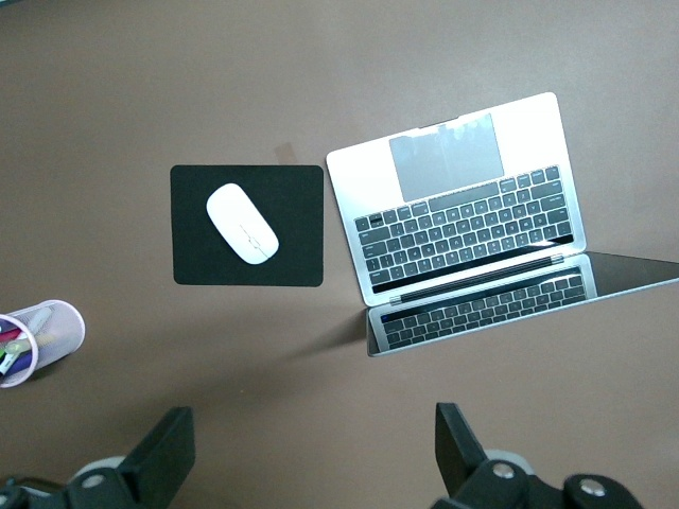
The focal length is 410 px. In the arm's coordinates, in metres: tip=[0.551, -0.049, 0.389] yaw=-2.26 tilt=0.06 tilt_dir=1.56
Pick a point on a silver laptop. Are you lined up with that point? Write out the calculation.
Silver laptop: pixel (466, 191)
Where the gripper would land: (348, 269)
Error right in the image ≈ 0.155 m
Error up in the image ≈ 0.100 m
Image right, in the arm's axes = (cos(yaw), sin(yaw)) = (cos(-2.26), sin(-2.26)) = (-0.636, -0.772)
Image up, in the arm's axes = (-sin(yaw), cos(yaw)) = (0.772, -0.636)
Move = error right × image right + error up × image up = 0.155 × (-0.636, -0.772) + 0.100 × (0.772, -0.636) = (-0.021, -0.183) m
New position = tip + move = (0.551, -0.049) + (-0.021, -0.183) = (0.530, -0.232) m
Distance to move = √((-0.021)² + (-0.183)²) = 0.184 m
Lined up (within 0.02 m)? 0.184 ≥ 0.02, so no
